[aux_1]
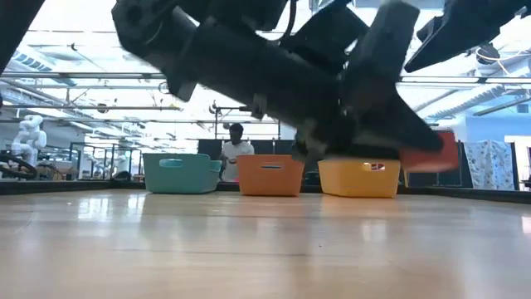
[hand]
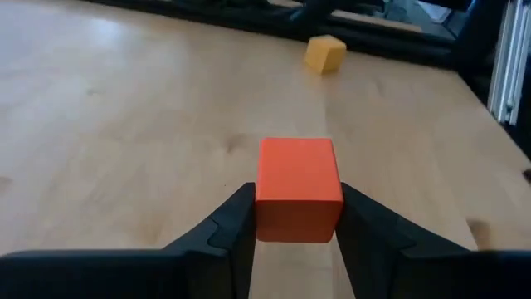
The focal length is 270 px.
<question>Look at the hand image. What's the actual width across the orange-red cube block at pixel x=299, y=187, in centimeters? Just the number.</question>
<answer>2.9</answer>
